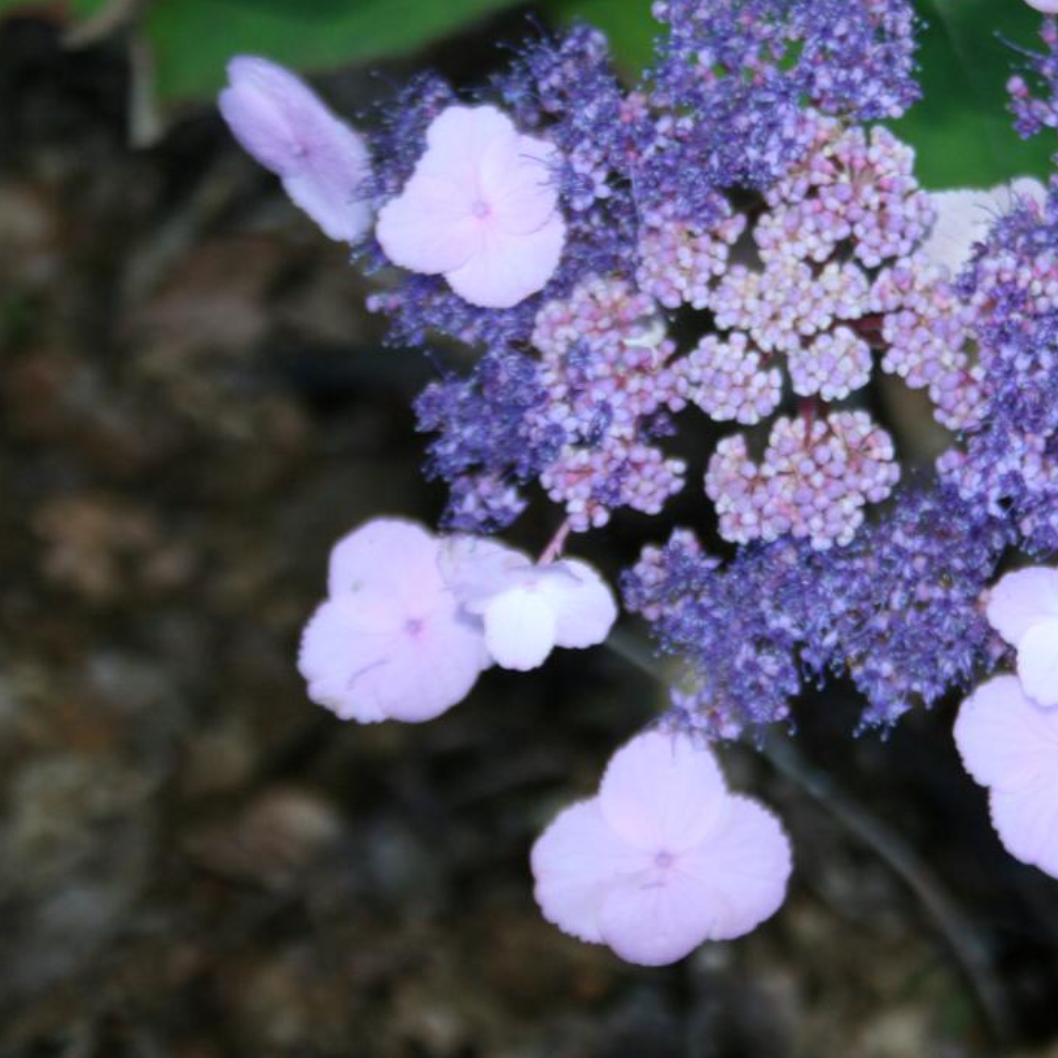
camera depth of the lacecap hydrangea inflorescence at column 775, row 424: 0.332 m
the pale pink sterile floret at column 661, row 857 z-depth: 0.330 m
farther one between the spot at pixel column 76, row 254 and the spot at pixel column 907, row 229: The spot at pixel column 76, row 254
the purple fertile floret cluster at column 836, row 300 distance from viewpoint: 0.333 m
